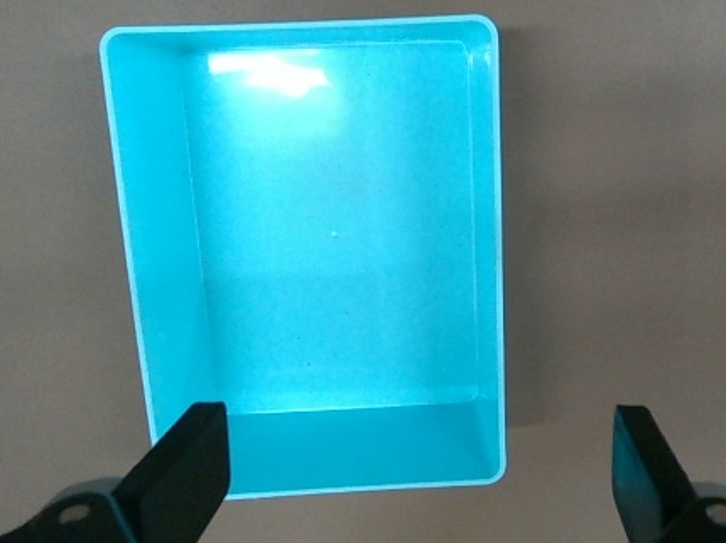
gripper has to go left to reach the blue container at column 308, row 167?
Yes.
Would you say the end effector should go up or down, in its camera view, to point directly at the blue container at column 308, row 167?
up
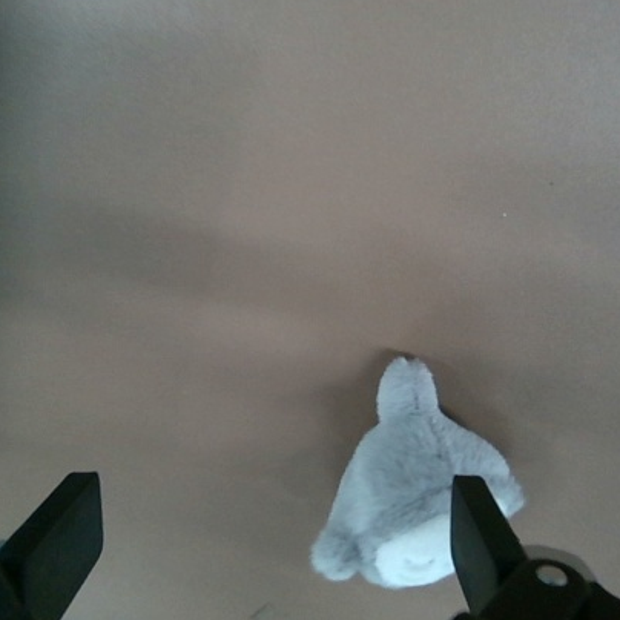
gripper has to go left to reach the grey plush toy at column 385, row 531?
No.
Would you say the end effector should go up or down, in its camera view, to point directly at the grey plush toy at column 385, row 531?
down
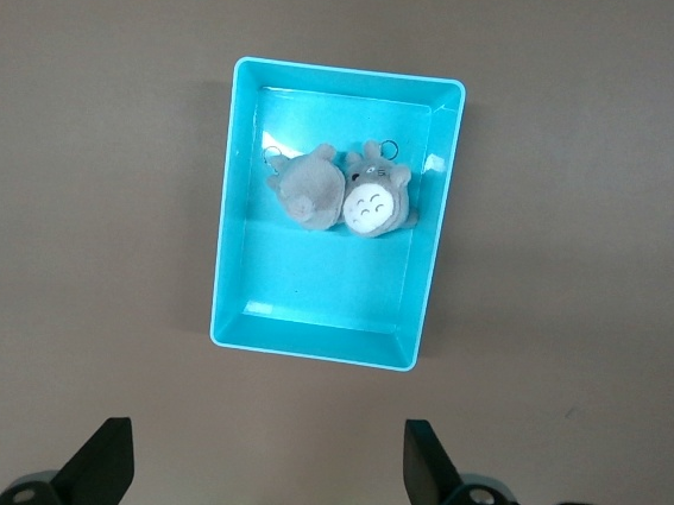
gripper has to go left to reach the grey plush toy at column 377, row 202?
No.
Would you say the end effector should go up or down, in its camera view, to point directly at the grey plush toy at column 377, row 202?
up
